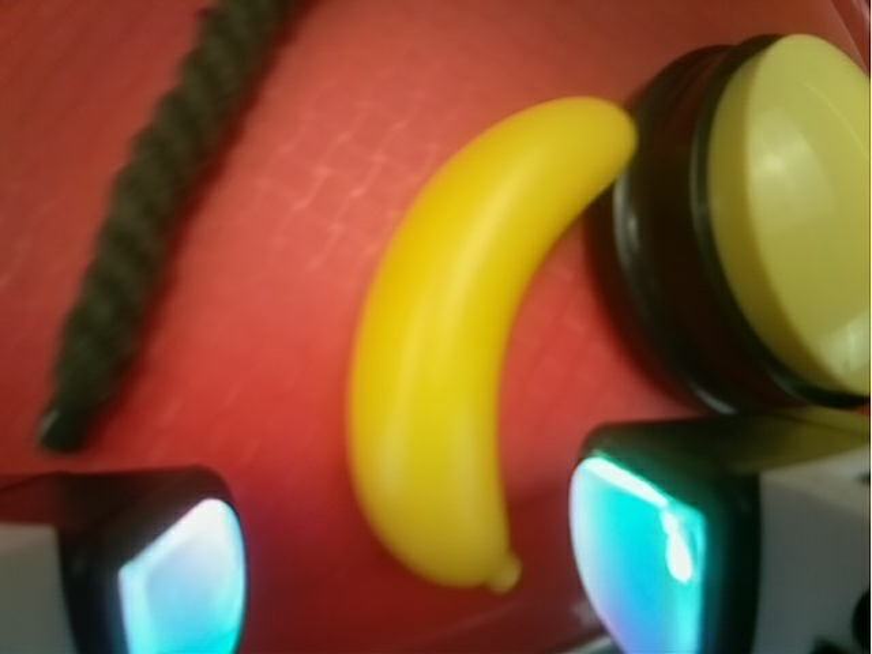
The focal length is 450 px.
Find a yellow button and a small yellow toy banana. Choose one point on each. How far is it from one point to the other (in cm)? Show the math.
Yellow button: pixel (788, 146), depth ≈ 6.8 cm
Small yellow toy banana: pixel (470, 244), depth ≈ 7.1 cm
Gap across the image ≈ 5.6 cm
Depth gap = 7.1 − 6.8 = 0.3 cm
Distance = √(gap across the image² + depth gap²) = √(5.6² + 0.3²) = 5.6 cm
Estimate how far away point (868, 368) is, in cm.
7.1
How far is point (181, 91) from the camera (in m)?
0.075
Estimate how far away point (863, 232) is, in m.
0.068
